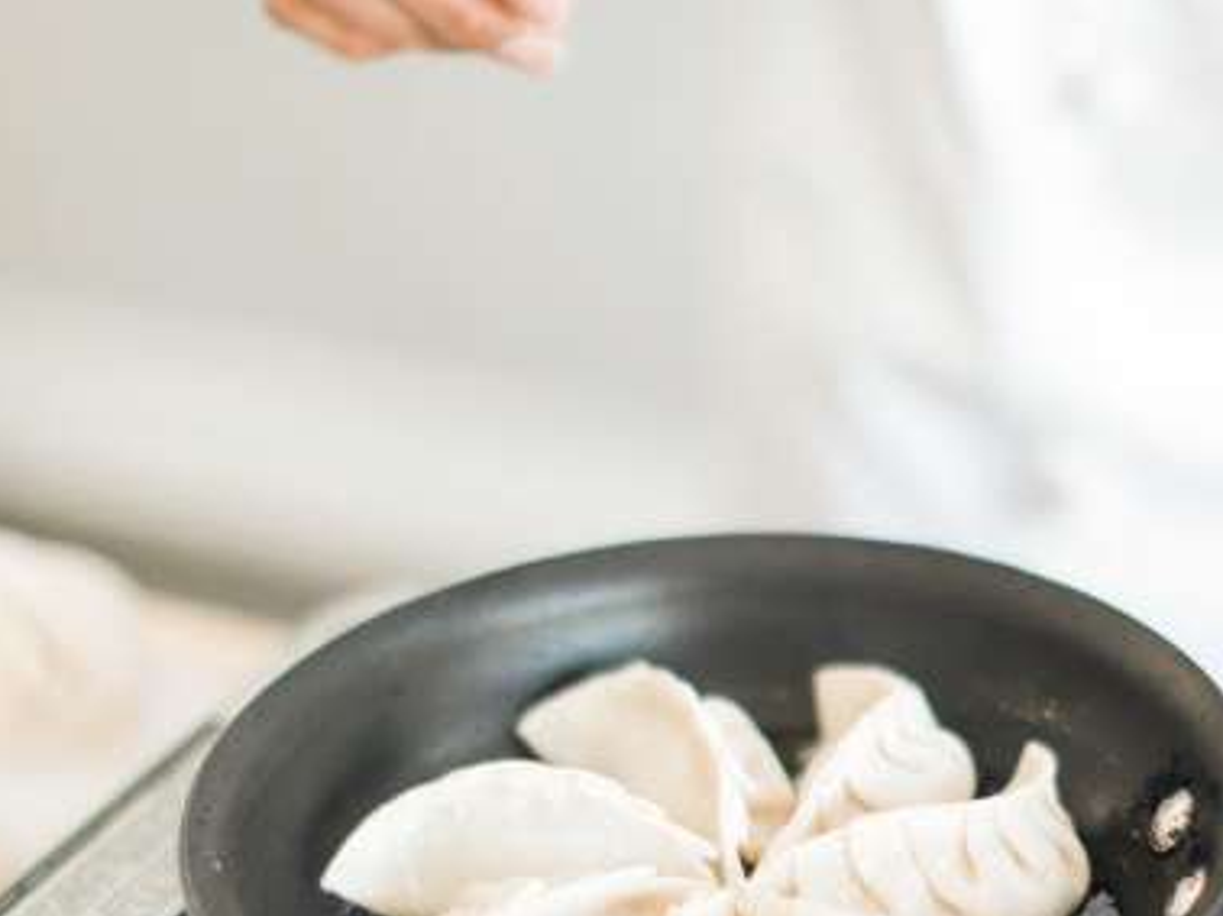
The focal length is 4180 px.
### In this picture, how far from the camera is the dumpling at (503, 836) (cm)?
94.5 cm.

